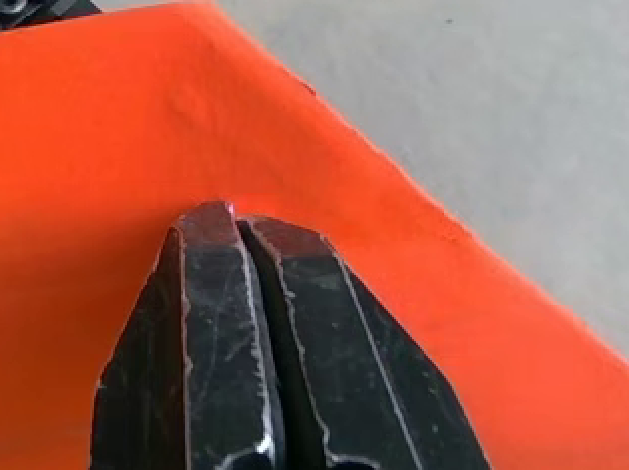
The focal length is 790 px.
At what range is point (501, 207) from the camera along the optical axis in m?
0.16

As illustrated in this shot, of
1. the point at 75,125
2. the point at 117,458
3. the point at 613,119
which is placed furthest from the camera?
the point at 613,119

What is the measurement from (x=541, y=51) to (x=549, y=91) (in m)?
0.01

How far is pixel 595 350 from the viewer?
0.414 feet

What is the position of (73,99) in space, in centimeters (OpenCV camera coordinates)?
(-3.2, -1.8, 10.2)

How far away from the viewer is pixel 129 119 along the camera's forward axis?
0.10 m

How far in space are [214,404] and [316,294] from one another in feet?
0.05

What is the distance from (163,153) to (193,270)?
0.111 feet

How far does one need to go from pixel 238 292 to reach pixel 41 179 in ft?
0.13

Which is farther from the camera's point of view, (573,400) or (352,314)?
(573,400)

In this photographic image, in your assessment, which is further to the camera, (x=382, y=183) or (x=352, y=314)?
(x=382, y=183)

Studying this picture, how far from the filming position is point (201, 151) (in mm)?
107

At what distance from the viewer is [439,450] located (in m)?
0.07

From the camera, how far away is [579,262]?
15.6 cm

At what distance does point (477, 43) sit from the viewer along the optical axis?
18.8 cm

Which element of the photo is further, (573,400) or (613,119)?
(613,119)

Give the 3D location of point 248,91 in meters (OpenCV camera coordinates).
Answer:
(-0.009, -0.020, 0.110)

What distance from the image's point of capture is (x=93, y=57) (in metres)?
0.10

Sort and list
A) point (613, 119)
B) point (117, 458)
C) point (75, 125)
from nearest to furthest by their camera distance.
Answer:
point (117, 458) → point (75, 125) → point (613, 119)

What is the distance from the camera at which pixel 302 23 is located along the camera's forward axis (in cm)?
18.9

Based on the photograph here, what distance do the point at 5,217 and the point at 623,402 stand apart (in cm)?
9.3

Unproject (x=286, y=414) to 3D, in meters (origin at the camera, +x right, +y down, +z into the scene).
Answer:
(-0.002, 0.014, 0.066)
